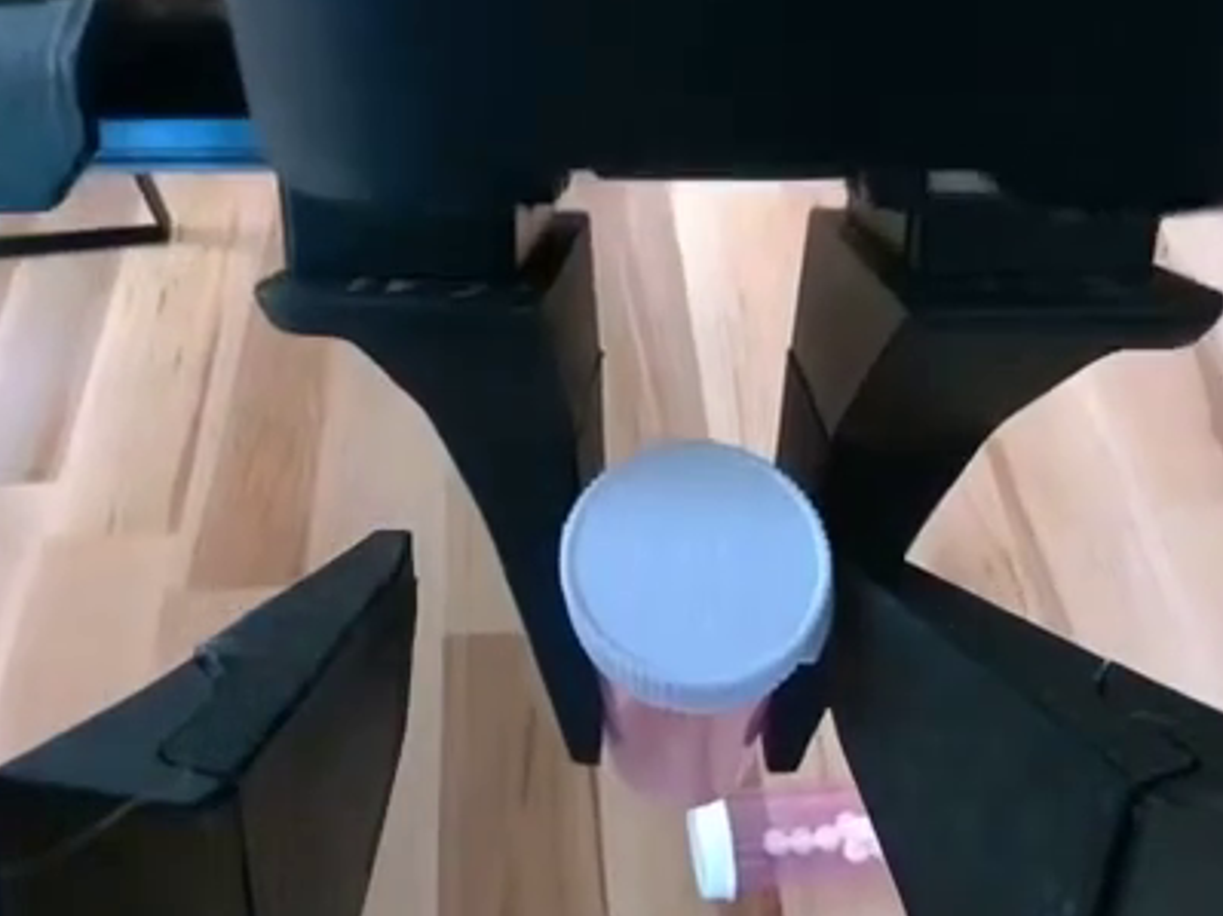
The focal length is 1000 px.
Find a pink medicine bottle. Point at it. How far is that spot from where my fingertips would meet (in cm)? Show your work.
Where the fingertips would meet: pixel (635, 582), depth ≈ 11.0 cm
Pink medicine bottle: pixel (697, 629), depth ≈ 9.1 cm
Ahead = object depth − fingertip depth = 9.1 − 11.0 = -1.9 cm
Right of the fingertips ≈ 0.4 cm
Down from the fingertips ≈ 0.1 cm
Straight-line distance = √(ahead² + right² + down²) = √((-1.9)² + 0.4² + 0.1²) = 1.9 cm
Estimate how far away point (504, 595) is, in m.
0.304
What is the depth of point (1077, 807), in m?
0.064
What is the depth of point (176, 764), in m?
0.058
